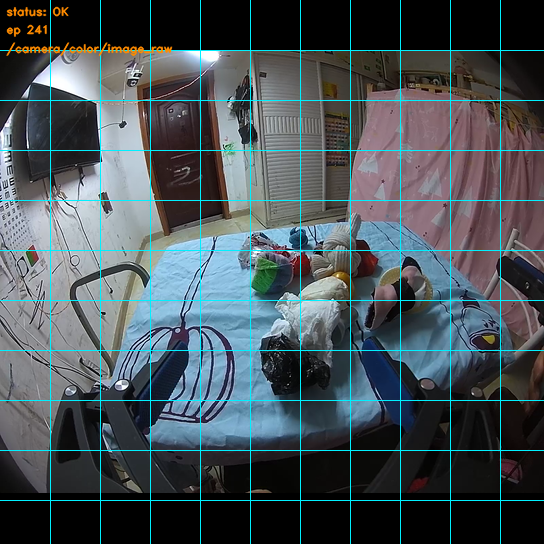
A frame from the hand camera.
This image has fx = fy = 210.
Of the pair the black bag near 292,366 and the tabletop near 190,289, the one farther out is the tabletop.
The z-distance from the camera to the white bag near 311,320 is 18 cm.
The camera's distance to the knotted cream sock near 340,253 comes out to 26 cm.
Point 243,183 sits 243 cm from the camera.
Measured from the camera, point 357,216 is 34 cm away.
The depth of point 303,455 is 14 cm.
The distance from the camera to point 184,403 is 16 cm.
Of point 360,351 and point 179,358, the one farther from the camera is point 360,351.
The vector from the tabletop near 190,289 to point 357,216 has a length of 31 cm.
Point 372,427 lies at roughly 13 cm from the camera.
